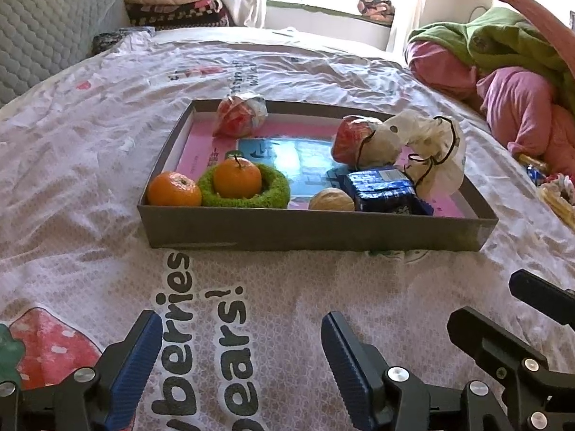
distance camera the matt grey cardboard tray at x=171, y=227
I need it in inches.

7.8

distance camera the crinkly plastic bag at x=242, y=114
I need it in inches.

11.7

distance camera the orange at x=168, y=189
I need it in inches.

7.8

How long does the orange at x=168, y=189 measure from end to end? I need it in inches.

1.5

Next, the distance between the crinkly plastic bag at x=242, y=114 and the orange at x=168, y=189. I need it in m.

0.151

